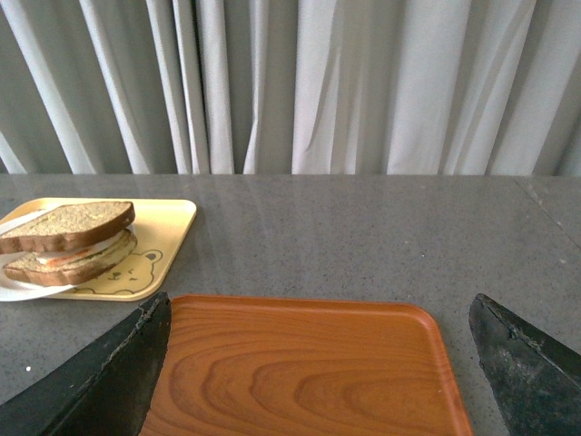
[request] What vertical jog, in the gripper frame, puts the fingertips in line with the wooden tray at (x=267, y=367)? No need to be exact.
[reply] Down: 227 mm.
[request] Tell me whether the wooden tray at (x=267, y=367) is left or right of the end effector.
[reply] Left.
[request] The wooden tray at (x=267, y=367) — depth? No need to be exact.
[reply] Approximately 350 mm.
